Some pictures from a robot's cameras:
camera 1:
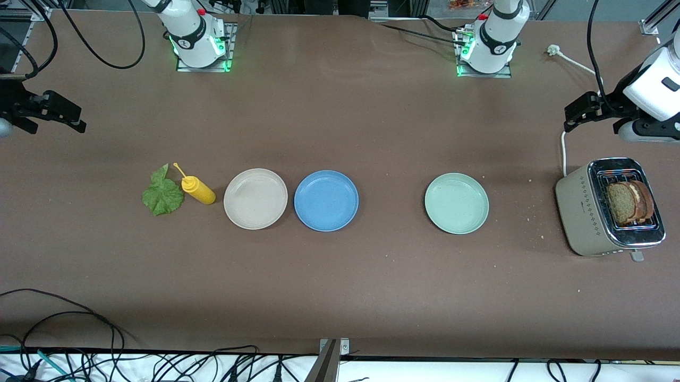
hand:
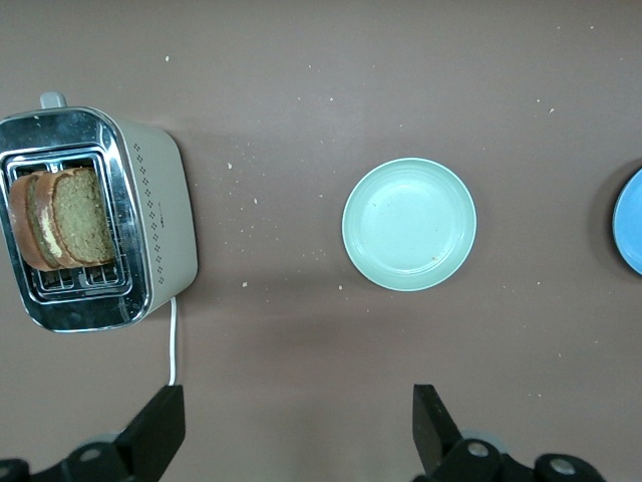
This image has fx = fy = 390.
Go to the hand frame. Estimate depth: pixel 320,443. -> approx. 0.660 m
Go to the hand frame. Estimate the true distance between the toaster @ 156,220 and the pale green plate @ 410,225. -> approx. 0.356 m
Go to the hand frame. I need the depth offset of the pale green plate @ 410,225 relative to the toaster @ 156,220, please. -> approx. 0.127 m
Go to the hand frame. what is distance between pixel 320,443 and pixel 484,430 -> approx. 0.277 m
